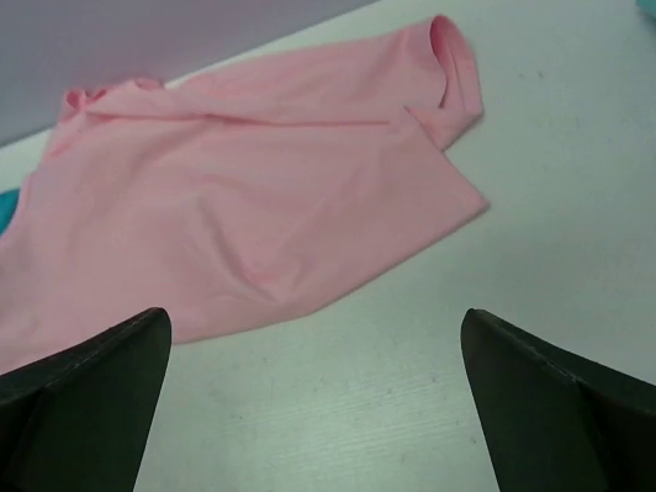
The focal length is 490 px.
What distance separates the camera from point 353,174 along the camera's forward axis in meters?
0.47

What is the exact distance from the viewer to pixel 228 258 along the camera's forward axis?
479mm

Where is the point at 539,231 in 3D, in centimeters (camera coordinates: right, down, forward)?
(17.3, -1.2, 40.0)

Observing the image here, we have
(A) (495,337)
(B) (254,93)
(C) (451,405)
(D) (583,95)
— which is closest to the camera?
(A) (495,337)

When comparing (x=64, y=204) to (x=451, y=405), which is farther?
(x=64, y=204)

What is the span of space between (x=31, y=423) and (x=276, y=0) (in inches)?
21.79

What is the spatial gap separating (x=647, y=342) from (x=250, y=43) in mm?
510

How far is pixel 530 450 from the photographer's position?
99 mm

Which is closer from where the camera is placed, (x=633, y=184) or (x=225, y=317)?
(x=633, y=184)

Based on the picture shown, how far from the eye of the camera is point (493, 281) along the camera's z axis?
396mm

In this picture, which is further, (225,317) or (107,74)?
(107,74)

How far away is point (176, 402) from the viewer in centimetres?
44.0

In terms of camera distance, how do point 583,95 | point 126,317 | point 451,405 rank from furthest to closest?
point 126,317
point 583,95
point 451,405

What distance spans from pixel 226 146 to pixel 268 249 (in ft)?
0.48

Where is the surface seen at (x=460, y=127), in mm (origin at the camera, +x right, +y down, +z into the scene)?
(123, -110, 456)

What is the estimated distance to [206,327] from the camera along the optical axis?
1.499 ft

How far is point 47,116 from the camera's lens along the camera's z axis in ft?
2.12

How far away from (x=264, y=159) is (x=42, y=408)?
1.480 feet

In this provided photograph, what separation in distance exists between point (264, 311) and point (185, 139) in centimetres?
24.2

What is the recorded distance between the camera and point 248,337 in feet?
1.45

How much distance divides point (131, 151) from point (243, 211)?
179 mm

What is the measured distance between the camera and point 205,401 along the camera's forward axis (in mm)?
432

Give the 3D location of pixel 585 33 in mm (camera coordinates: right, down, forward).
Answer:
(240, -198, 458)
